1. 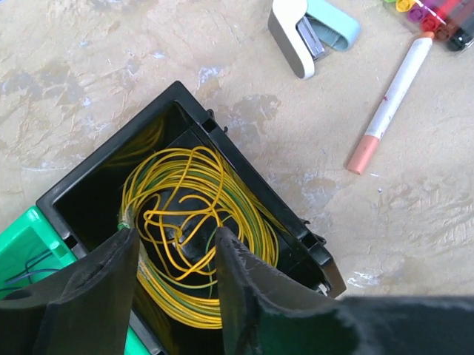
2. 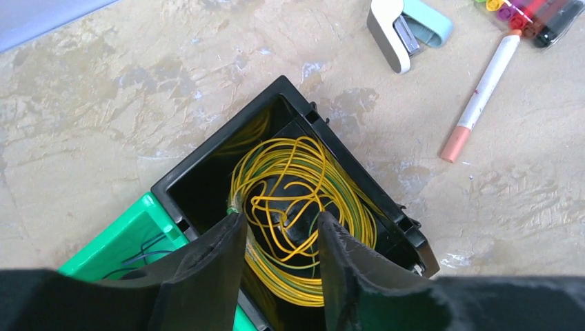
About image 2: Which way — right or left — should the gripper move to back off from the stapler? Left.
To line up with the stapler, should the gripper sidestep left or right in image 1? Right.
